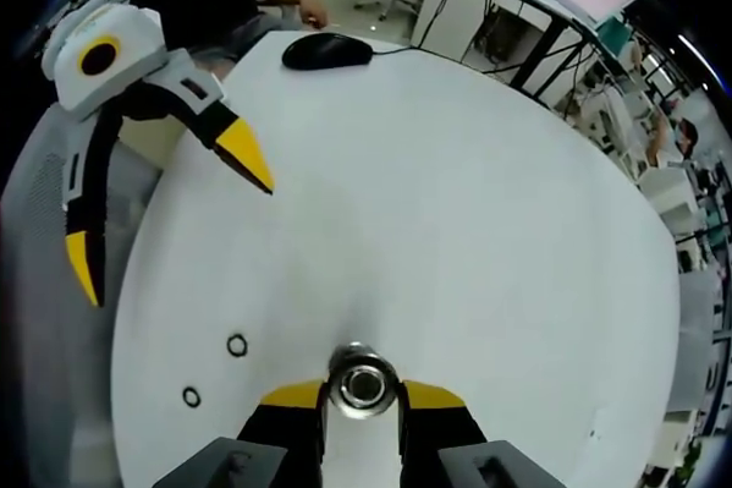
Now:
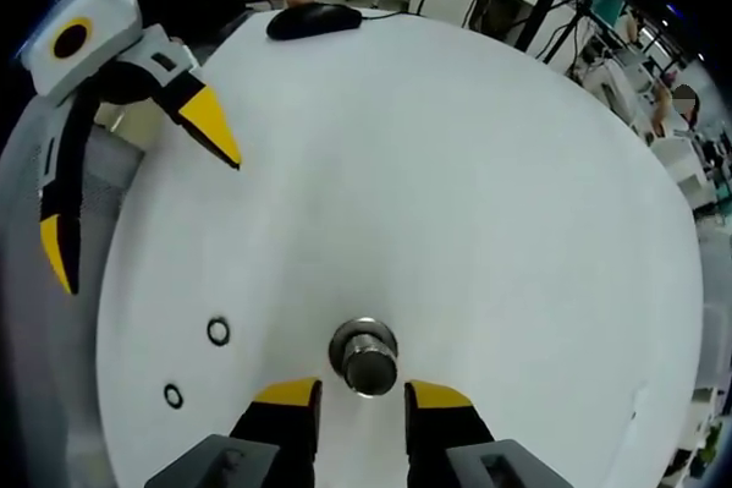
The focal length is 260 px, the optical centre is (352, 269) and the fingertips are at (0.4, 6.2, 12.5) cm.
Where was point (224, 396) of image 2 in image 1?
[237, 397]
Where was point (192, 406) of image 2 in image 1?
[208, 405]
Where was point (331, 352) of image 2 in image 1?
[332, 363]
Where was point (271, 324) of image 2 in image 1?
[281, 335]
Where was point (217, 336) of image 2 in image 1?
[236, 349]
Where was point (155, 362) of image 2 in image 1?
[173, 366]
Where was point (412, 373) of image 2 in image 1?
[403, 376]
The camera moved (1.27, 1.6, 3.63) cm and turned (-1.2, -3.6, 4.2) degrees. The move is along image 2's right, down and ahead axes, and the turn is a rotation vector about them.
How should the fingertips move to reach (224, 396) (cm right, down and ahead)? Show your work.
Match in image 1: (237, 397)
Lens distortion: too large to triangulate
Depth by eye ~ 14.0 cm
Right of the camera ~ -8.4 cm
Down from the camera ~ 8.3 cm
Offset = (right, down, depth) - fingertips = (-8.4, 8.3, 14.0) - (0.4, 6.2, 12.5) = (-8.8, 2.1, 1.5) cm
Between the fingers? no
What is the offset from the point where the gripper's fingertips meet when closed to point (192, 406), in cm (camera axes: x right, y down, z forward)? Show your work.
Match in image 1: (208, 405)
Lens distortion: too large to triangulate
Depth by eye ~ 13.8 cm
Right of the camera ~ -11.2 cm
Down from the camera ~ 9.6 cm
Offset = (right, down, depth) - fingertips = (-11.2, 9.6, 13.8) - (0.4, 6.2, 12.5) = (-11.6, 3.4, 1.3) cm
Between the fingers? no
